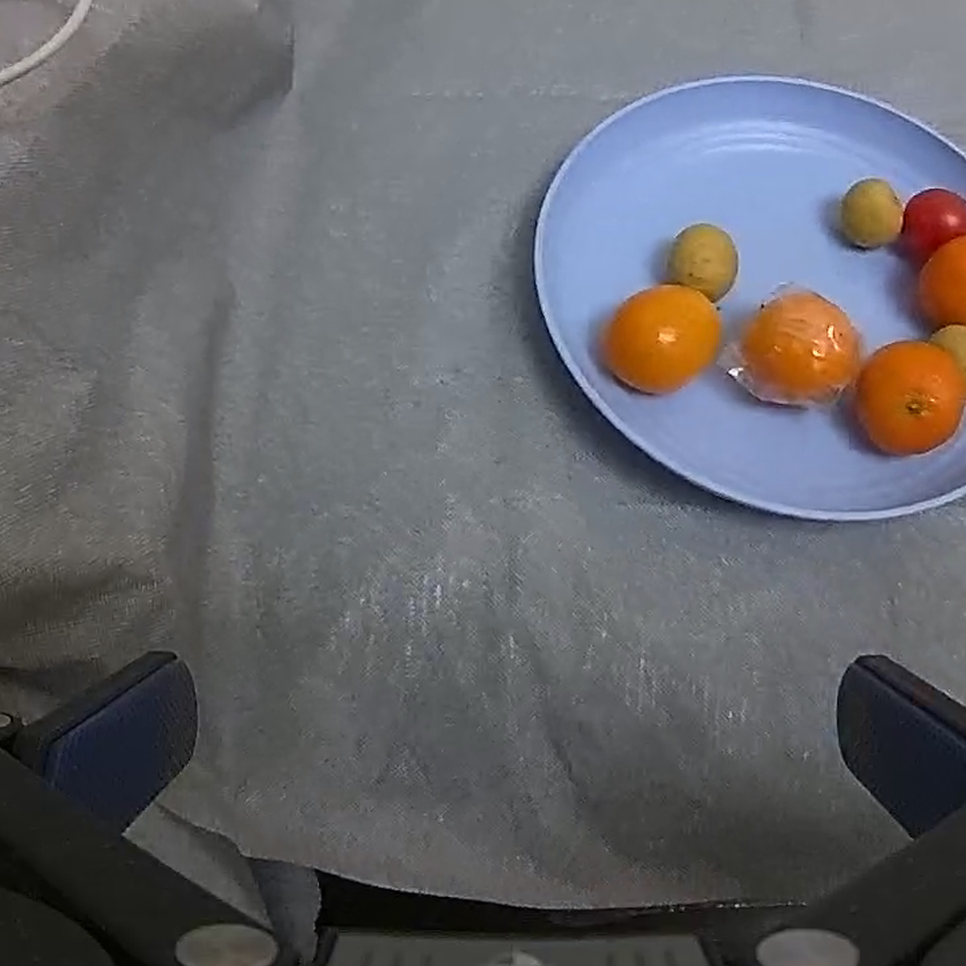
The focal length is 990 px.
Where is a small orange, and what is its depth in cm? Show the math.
Location: (666, 331)
Opposite edges: (615, 375), (706, 299)
Size in the image = sqrt((706 - 615)^2 + (375 - 299)^2) = 119 px
Physical size: about 4.0 cm
Distance from the camera = focal length * physical size / size in the image = 990 * 4.0 / 119 = 33.3 cm
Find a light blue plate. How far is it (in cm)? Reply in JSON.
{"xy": [754, 157], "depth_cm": 38.2}
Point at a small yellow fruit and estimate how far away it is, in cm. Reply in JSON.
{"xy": [702, 258], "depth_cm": 34.0}
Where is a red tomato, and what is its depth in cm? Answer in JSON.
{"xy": [938, 217], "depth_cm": 34.4}
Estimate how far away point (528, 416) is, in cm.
33.4
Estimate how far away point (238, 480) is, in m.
0.328
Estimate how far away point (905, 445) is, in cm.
31.0
